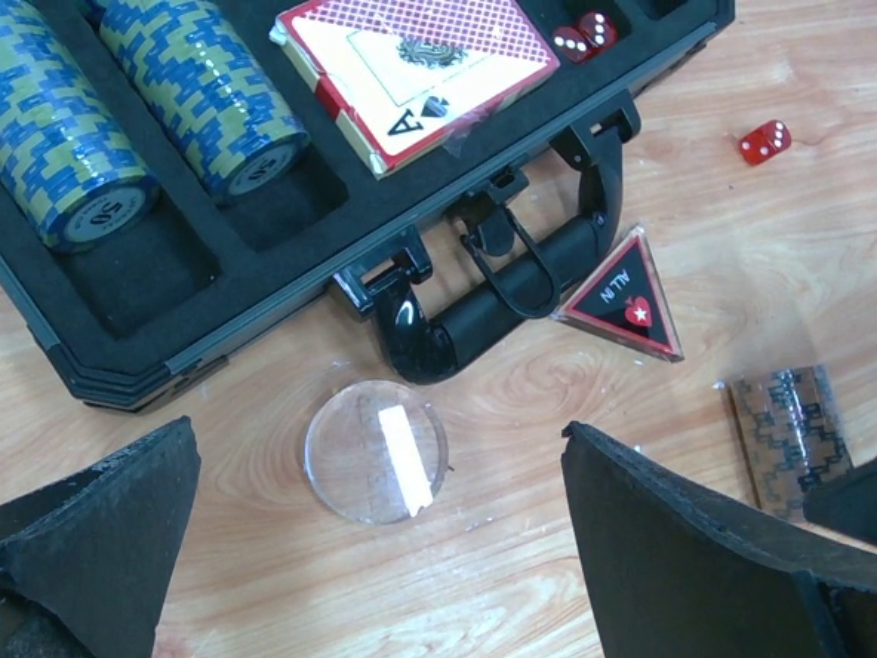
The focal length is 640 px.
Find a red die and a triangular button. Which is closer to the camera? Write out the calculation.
Red die: at (769, 140), depth: about 33.5 cm
Triangular button: at (617, 304), depth: about 29.8 cm
Depths: 29.8 < 33.5
Answer: triangular button
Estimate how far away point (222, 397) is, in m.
0.25
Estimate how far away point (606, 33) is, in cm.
27.6
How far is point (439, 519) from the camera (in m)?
0.26
